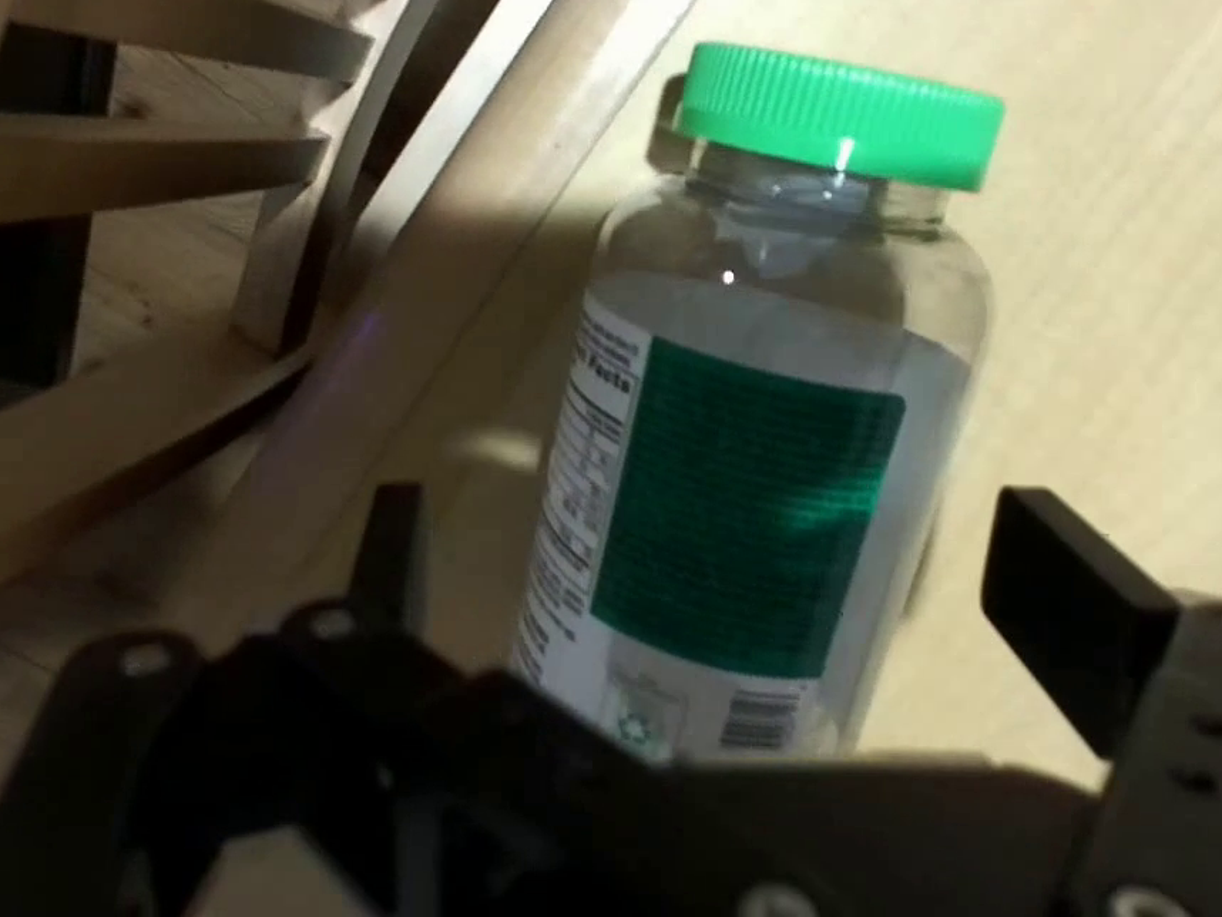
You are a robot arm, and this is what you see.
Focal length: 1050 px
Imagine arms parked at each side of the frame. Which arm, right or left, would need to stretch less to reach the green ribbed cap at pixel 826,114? Right.
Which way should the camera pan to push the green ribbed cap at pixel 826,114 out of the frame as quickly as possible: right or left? Left.
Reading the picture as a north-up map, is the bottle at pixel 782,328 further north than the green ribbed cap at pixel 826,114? No.
